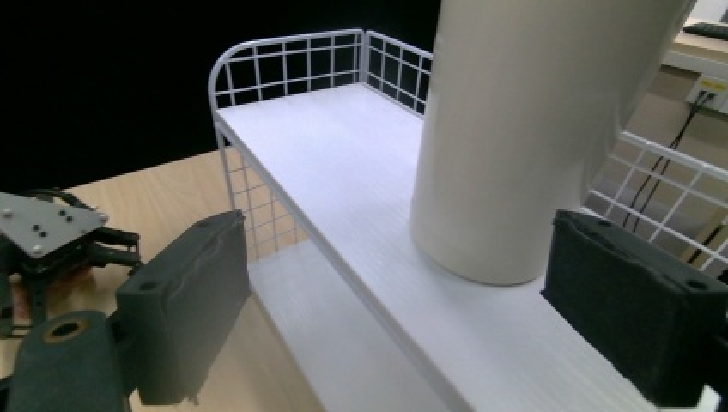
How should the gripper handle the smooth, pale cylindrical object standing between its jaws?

Grip its sides evenly and keep it upright.

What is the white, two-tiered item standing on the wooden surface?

A small storage shelf.

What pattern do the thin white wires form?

The thin white wires form a grid of rectangular openings.

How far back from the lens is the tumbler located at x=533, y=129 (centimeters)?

12.7

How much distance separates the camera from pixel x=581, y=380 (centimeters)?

14.2

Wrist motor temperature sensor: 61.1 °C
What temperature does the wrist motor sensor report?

The wrist motor sensor reports a temperature of 61.1 °C.

